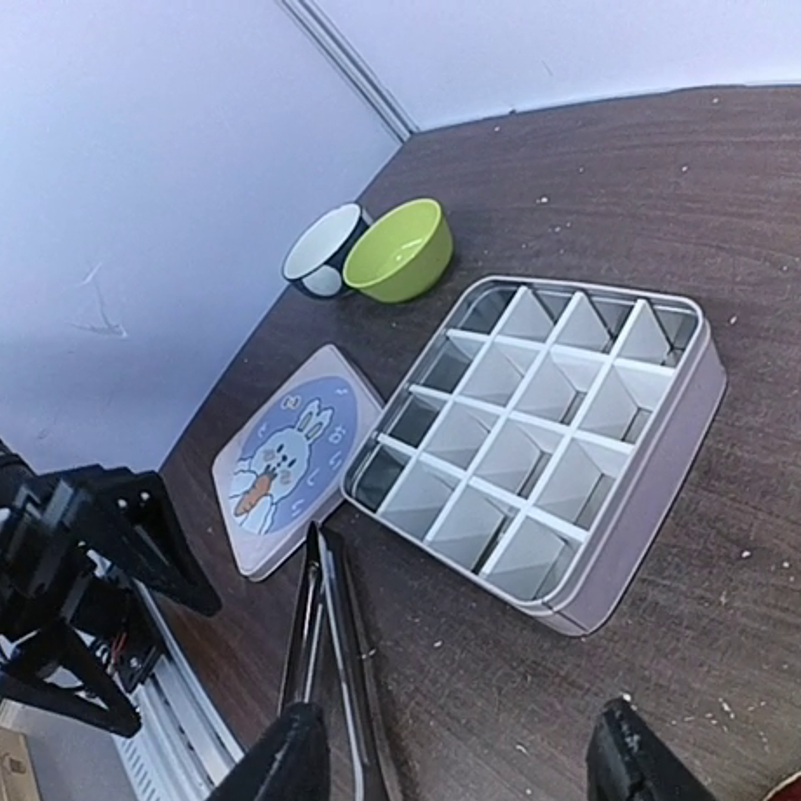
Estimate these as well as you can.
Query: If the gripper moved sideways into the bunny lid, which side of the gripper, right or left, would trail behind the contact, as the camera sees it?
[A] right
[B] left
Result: A
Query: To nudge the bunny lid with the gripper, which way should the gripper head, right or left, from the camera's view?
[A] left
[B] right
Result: A
